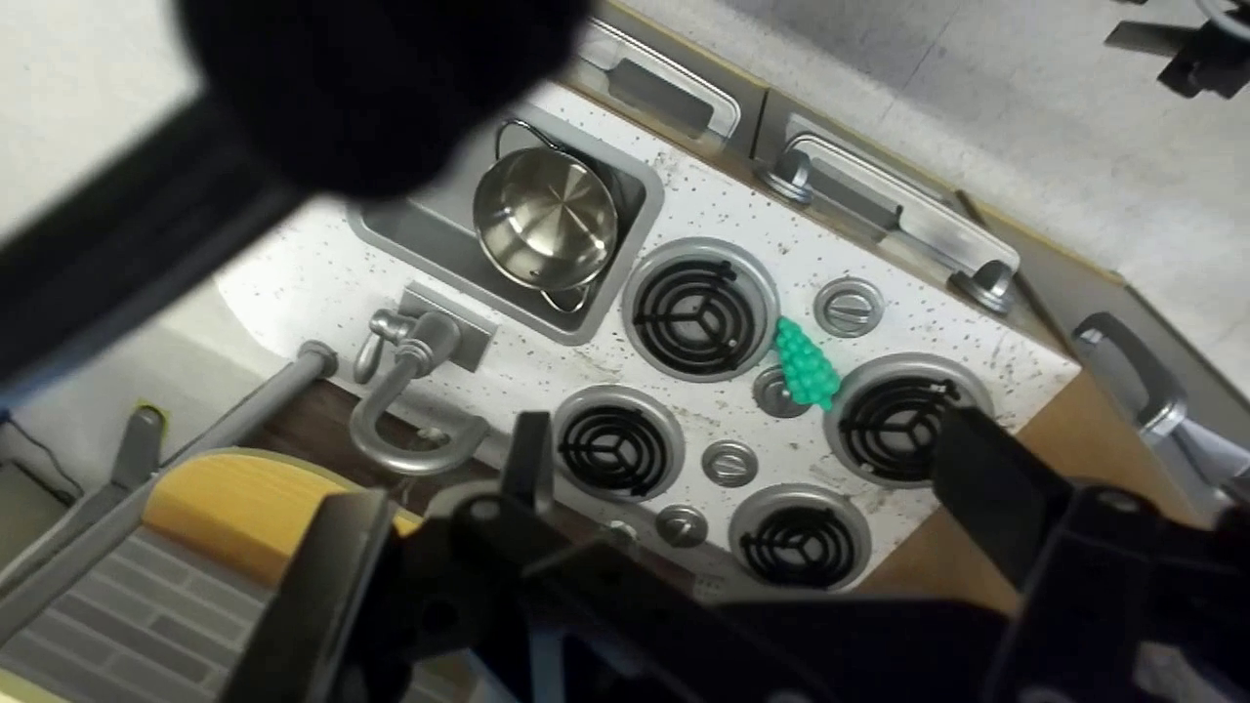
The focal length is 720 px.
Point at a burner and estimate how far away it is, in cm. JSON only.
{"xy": [700, 311], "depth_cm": 61.1}
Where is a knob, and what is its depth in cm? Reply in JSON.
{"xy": [774, 393], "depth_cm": 63.1}
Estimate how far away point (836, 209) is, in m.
0.630
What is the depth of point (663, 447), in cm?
68.6
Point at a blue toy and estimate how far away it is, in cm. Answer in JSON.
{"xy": [808, 363], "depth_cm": 58.5}
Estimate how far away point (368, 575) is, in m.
0.098
